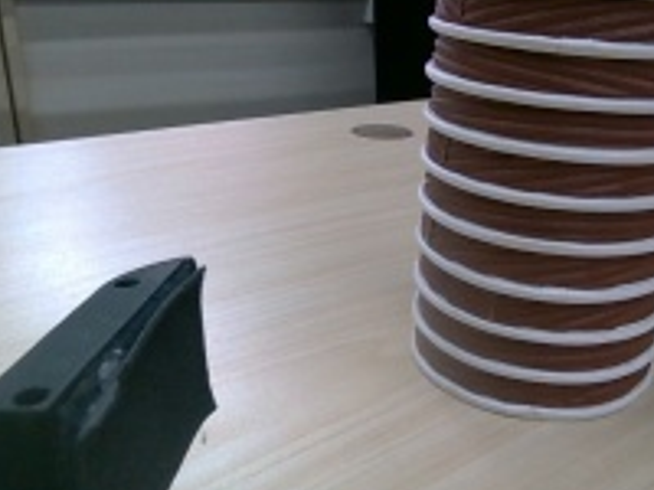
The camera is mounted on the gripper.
more remote of point [161, 109] and point [482, 315]: Point [161, 109].
d(point [482, 315], point [629, 413]): 2.3 in.
depth of point [142, 99]: 63.8 in.
viewer distance to point [11, 413]: 2.6 in.
estimated depth of point [309, 243]: 13.6 in.
